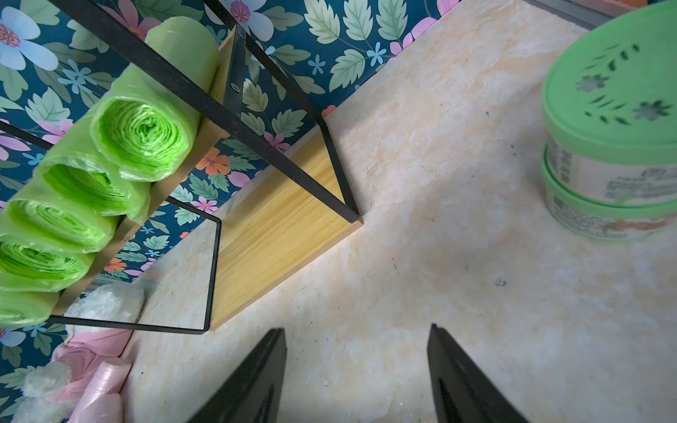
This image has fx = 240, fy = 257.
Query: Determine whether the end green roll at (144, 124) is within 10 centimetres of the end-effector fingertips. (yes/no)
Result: no
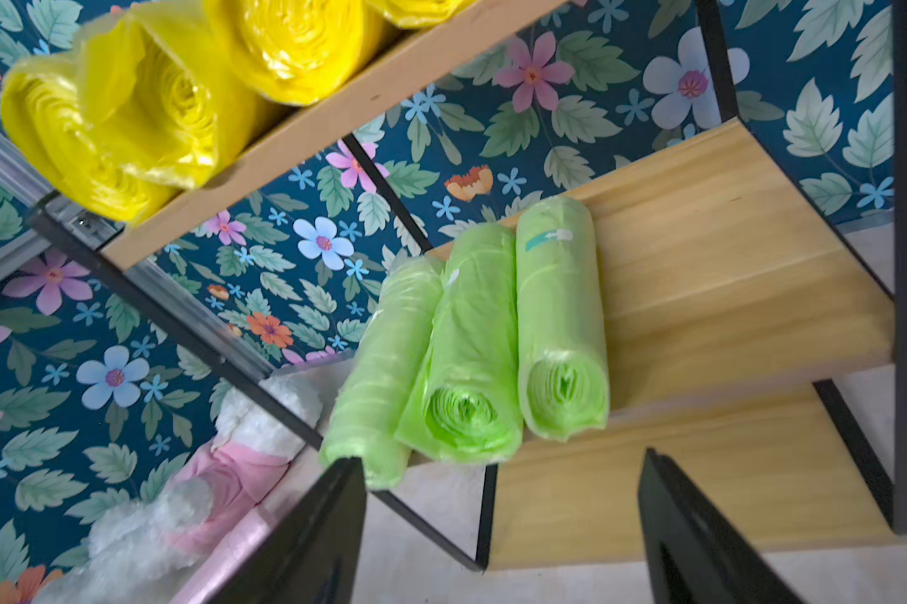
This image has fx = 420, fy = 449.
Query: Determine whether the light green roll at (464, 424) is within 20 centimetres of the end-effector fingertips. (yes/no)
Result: yes
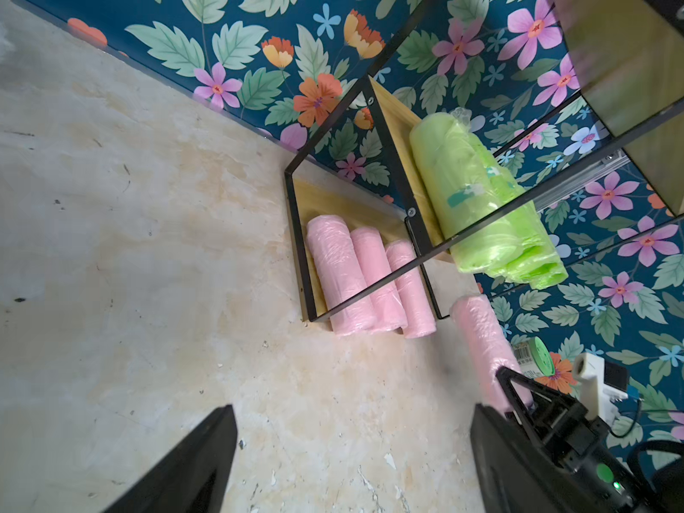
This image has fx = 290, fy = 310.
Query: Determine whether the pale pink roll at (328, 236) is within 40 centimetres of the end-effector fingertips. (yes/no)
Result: yes
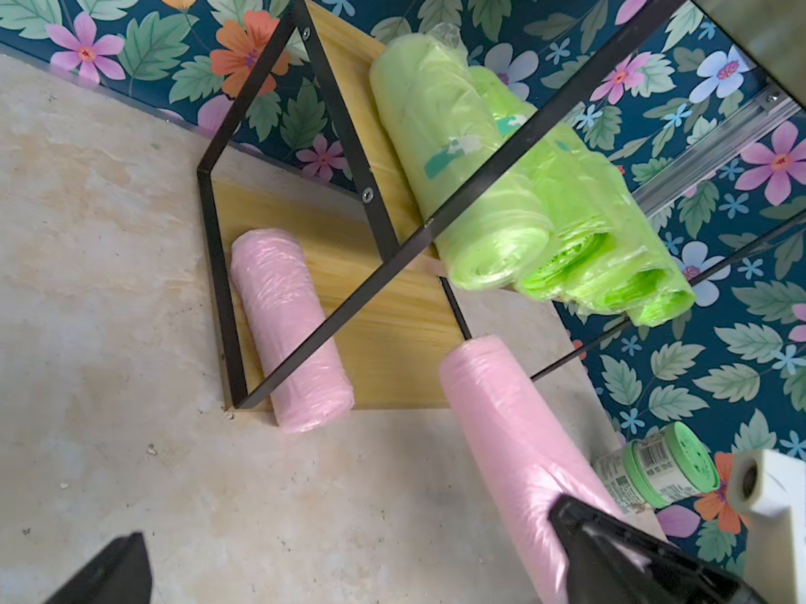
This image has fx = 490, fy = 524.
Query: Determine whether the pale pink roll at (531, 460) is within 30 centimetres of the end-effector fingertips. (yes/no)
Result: yes
